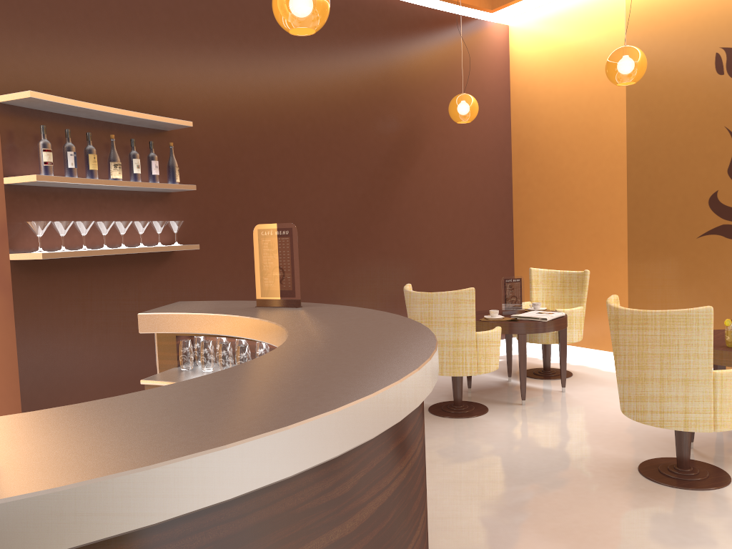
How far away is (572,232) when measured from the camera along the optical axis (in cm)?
691

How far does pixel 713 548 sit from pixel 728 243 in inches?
139

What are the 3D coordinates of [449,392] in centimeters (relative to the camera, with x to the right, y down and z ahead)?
(75, 105, 564)

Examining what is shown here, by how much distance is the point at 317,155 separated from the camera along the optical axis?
5.84m

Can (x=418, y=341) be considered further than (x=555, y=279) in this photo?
No

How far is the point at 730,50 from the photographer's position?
543 centimetres

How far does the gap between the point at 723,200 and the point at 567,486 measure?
134 inches

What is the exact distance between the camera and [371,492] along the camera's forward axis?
1503 mm

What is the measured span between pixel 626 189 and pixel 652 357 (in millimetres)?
3427

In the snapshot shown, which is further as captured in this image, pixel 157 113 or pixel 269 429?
pixel 157 113

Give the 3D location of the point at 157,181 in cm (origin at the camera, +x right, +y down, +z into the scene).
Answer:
(-142, -64, 433)

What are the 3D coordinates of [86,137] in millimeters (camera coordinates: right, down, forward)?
(-1706, -837, 3875)

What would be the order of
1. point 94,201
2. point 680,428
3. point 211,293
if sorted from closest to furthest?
point 680,428 → point 94,201 → point 211,293

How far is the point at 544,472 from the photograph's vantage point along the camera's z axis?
3.73 m

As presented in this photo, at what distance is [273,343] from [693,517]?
7.34 ft

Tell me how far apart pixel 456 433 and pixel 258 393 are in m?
3.29

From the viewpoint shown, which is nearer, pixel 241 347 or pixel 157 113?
pixel 241 347

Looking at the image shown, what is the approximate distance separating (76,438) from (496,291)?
665cm

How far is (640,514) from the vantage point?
3.16m

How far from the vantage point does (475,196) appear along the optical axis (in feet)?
23.7

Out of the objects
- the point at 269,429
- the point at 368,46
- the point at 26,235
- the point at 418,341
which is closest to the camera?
the point at 269,429

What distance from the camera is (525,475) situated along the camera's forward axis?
3700 mm

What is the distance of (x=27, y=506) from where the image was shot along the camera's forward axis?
0.92 m
